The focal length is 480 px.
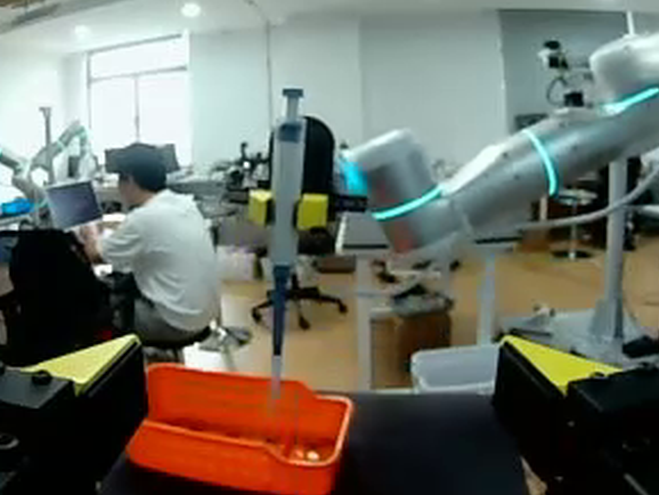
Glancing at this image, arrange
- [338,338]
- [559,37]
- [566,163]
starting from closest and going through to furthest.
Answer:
[566,163] < [338,338] < [559,37]

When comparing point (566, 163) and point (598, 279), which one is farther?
point (598, 279)

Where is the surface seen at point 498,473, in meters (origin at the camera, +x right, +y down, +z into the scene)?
(0.206, 0.287, 0.530)

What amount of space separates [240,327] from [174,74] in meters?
3.666

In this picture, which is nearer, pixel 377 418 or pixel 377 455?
pixel 377 455

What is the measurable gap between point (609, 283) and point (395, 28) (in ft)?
12.720

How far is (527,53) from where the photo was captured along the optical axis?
4788 mm

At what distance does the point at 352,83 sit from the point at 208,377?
4.812 m

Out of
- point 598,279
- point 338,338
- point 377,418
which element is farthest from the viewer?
point 598,279

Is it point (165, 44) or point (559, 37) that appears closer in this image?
point (559, 37)

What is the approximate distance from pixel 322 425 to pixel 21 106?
5.907 metres

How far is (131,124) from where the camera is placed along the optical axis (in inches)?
216.84

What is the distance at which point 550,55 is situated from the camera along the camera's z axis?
1.939 m

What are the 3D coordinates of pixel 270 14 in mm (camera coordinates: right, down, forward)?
(-638, -2482, 4743)

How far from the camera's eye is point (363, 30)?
4.950 metres

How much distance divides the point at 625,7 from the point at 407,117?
9.623 feet

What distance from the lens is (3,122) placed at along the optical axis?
4.563 metres

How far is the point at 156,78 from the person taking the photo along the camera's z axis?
5.356m

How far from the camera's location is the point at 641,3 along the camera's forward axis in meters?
3.982

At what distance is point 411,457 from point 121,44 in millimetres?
5974

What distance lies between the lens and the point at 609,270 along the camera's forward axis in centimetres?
210.3

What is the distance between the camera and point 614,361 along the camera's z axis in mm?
1938

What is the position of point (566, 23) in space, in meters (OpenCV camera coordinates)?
(2.756, -2.440, 4.623)
